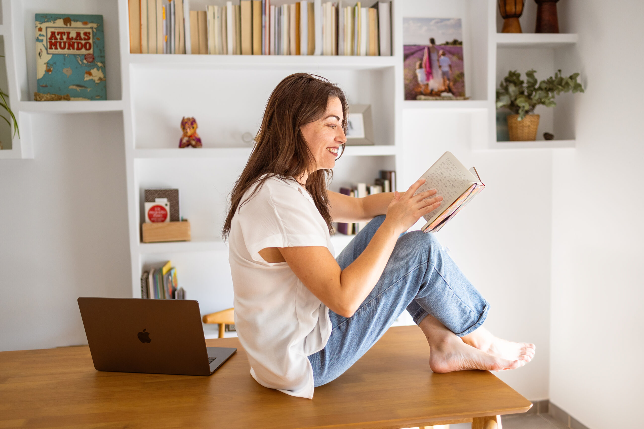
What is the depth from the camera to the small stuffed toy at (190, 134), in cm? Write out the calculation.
Edges: (192, 117), (192, 147)
Real size across the line of sight ≈ 14.0 cm
Size in pixels = 147 - 117 = 30 px
Focal length ≈ 510 px
Distance = focal length × real size / size in pixels = 510 × 14.0 / 30 = 238.0 cm
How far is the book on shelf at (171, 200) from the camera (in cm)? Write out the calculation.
Edges: (144, 201), (178, 201)
Real size across the line of sight ≈ 16.1 cm
Size in pixels = 178 - 144 = 34 px
Distance = focal length × real size / size in pixels = 510 × 16.1 / 34 = 241.5 cm
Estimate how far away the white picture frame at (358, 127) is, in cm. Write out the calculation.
Edges: (360, 104), (360, 145)
Real size across the line of sight ≈ 20.2 cm
Size in pixels = 145 - 104 = 41 px
Distance = focal length × real size / size in pixels = 510 × 20.2 / 41 = 251.3 cm
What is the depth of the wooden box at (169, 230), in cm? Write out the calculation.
Edges: (142, 232), (190, 230)
Real size across the line of sight ≈ 22.2 cm
Size in pixels = √((190 - 142)² + (232 - 230)²) = 48 px
Distance = focal length × real size / size in pixels = 510 × 22.2 / 48 = 235.9 cm
